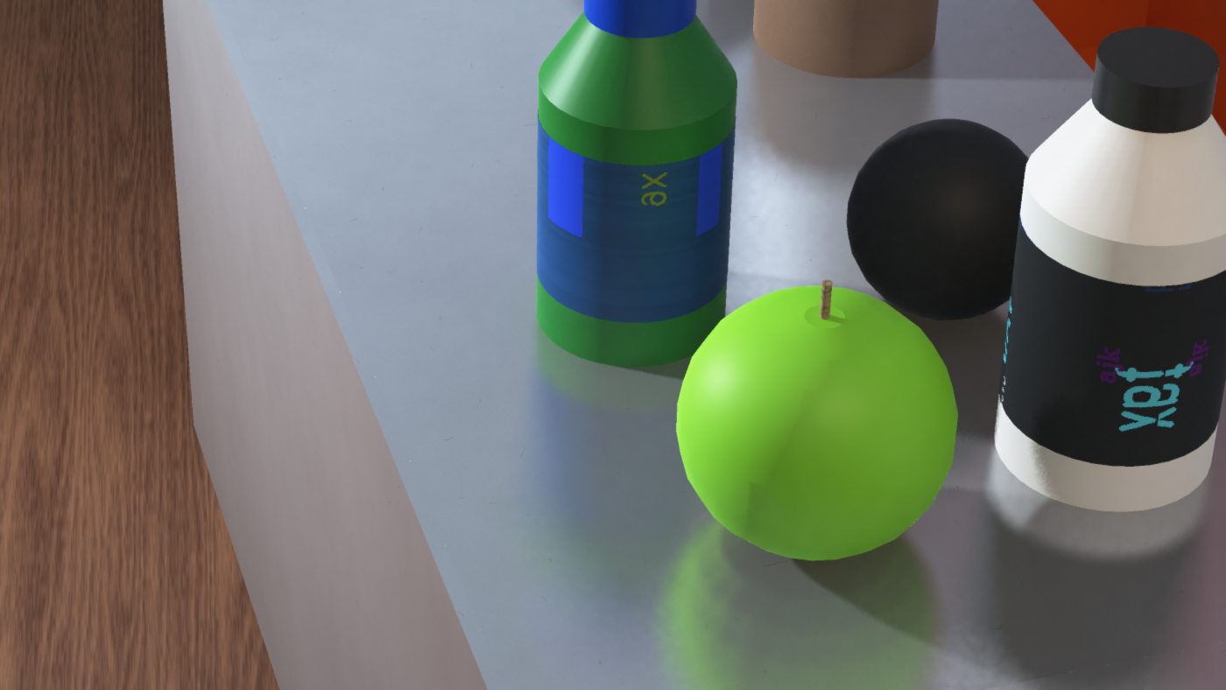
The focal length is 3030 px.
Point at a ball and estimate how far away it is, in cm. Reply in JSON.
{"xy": [939, 218], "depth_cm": 82.7}
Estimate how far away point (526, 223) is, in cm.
90.0
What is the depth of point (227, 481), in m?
1.15
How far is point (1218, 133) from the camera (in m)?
0.76
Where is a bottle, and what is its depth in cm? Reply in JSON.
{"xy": [1121, 285], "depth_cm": 75.3}
